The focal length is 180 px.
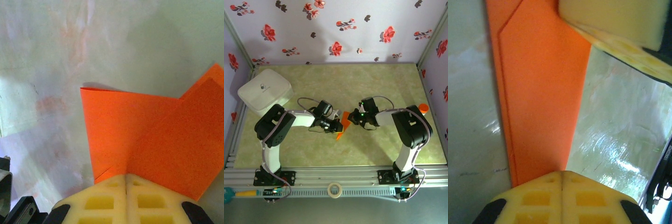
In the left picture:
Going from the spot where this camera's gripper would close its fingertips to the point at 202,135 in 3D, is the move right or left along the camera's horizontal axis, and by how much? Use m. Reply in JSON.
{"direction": "right", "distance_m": 0.022}

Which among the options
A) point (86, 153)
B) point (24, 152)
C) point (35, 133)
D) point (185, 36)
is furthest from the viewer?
point (24, 152)

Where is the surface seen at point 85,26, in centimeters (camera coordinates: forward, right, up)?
(8.8, -1.3, 4.1)

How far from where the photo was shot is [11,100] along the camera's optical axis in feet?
0.852

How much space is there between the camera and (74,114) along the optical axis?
12.3cm

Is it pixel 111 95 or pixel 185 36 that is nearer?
pixel 185 36

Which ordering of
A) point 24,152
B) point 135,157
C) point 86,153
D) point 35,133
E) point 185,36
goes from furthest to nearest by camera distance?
1. point 24,152
2. point 35,133
3. point 86,153
4. point 135,157
5. point 185,36

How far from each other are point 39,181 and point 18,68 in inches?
6.47

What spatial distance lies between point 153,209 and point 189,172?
0.018 metres

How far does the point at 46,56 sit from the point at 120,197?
109mm

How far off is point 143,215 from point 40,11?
13.0 centimetres

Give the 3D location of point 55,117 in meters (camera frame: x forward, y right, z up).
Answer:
(0.150, -0.046, -0.004)

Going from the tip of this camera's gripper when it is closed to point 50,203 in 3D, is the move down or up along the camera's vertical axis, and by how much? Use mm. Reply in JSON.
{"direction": "down", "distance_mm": 90}

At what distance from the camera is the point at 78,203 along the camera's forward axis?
66mm

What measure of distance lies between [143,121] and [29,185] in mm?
342

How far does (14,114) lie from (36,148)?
3.07 inches

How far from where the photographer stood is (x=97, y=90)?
92 millimetres

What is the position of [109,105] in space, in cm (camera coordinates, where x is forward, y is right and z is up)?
(8.9, -0.1, 0.3)

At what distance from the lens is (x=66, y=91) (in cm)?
12.3

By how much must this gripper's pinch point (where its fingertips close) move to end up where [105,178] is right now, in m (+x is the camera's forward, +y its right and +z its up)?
(0.018, -0.011, -0.004)

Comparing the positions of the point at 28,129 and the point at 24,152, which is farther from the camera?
the point at 24,152

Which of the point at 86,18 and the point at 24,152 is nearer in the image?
the point at 86,18

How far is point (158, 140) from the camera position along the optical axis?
7.1cm

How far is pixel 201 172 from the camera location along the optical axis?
0.196 feet

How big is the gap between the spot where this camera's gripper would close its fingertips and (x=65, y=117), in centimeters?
6.8

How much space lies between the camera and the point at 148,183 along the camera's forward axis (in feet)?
0.256

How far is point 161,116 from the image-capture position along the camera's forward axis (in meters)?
0.067
